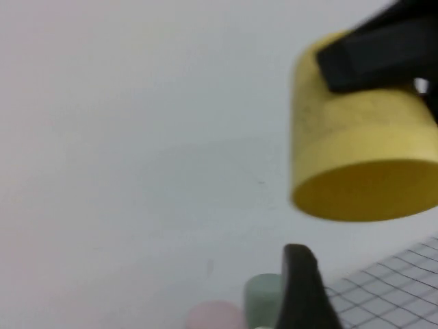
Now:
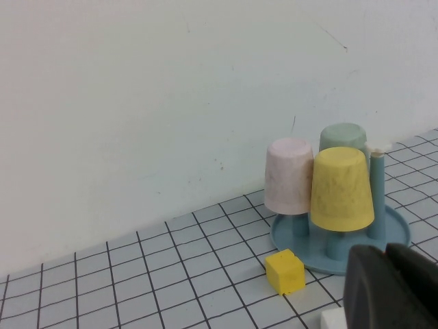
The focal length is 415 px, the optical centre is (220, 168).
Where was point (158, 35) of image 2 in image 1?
[36, 164]
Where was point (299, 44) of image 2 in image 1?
[216, 180]
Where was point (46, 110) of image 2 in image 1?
out of view
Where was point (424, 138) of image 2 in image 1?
[352, 284]
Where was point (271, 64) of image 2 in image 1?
[183, 201]
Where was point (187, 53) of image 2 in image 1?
[75, 187]
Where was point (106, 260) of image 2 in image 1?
out of view
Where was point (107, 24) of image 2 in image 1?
out of view
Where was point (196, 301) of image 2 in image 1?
out of view
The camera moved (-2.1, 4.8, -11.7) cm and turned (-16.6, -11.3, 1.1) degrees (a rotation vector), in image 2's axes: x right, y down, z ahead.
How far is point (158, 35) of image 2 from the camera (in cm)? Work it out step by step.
Same point in image 1: (36, 164)
Lens distortion: small
Corrected for the turn = (36, 164) rotated by (16.6, 11.3, -1.1) degrees = (121, 47)
Parallax in x = 121 − 158 = -37 px
Pixels from centre = 121 − 220 = -99 px
Depth = (focal length × move right − pixels from centre × move ahead) / parallax = (415 × (-2.1) − (-99) × (-11.7)) / (-37) = (-871.5 − 1158.3) / (-37) = -2029.8 / (-37) = 54.9 cm
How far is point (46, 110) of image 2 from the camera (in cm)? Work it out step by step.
Same point in image 1: out of view, so can't triangulate
Estimated depth ≈ 53.6 cm
